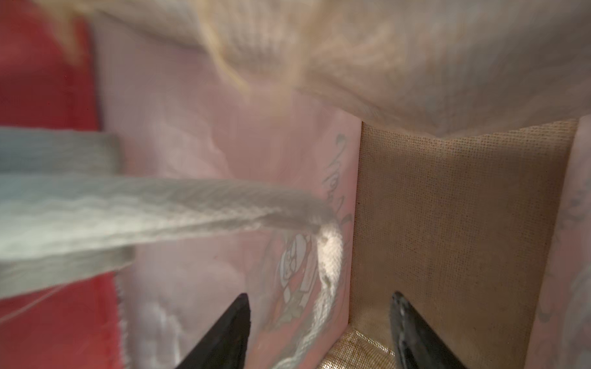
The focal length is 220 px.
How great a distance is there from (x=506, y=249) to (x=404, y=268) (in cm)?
8.5

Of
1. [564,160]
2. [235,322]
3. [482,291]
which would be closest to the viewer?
[235,322]

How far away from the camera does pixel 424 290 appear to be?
0.207 m

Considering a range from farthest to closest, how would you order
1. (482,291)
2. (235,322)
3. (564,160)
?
(482,291) > (564,160) > (235,322)

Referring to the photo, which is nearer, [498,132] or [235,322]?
[235,322]

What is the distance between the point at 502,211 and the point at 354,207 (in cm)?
12.4

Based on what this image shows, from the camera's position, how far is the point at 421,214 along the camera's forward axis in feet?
0.661

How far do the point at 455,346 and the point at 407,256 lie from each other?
8.8 centimetres

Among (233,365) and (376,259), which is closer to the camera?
(233,365)

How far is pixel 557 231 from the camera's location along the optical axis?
14.8 cm

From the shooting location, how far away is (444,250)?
194 millimetres

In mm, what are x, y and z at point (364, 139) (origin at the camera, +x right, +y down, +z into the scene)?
(73, -44, 223)

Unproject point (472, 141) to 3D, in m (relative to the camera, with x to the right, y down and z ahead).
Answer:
(0.150, -0.034, 0.173)

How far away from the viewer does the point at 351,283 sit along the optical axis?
0.825 ft

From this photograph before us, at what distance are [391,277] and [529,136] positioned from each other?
0.540ft

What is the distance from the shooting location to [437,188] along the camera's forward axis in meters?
0.192

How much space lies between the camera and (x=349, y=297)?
0.828ft

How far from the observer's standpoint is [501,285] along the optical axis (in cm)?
17.3

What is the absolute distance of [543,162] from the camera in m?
0.150

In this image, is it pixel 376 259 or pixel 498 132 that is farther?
pixel 376 259

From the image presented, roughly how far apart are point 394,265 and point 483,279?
7.4cm

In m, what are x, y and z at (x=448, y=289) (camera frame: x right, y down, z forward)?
(0.145, 0.092, 0.195)

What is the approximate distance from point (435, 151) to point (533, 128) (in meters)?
0.066
